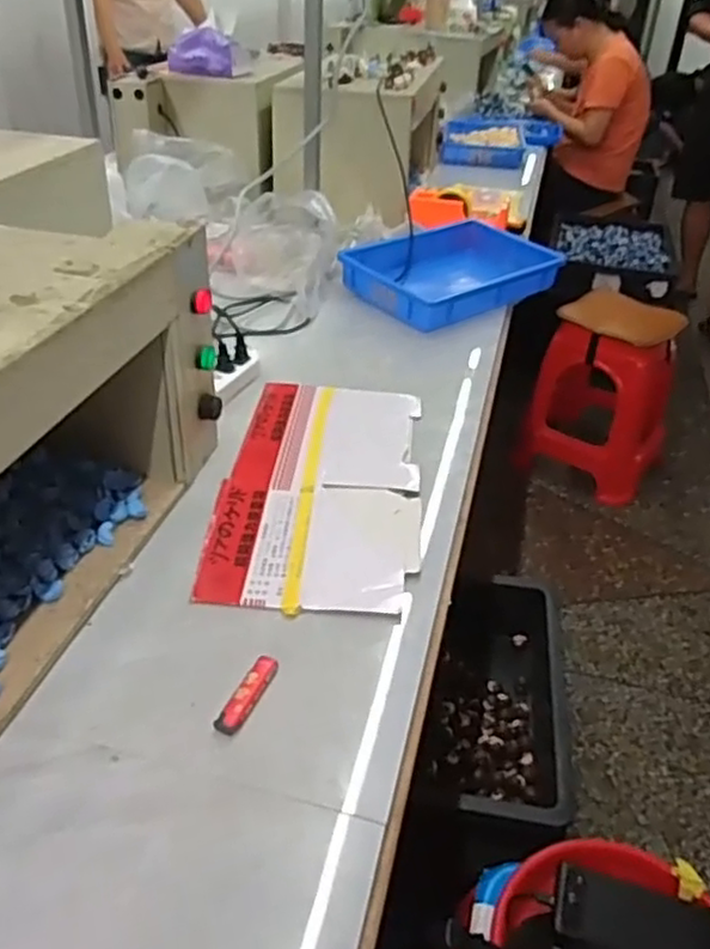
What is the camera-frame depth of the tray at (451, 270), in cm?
139.7
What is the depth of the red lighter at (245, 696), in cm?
64.9
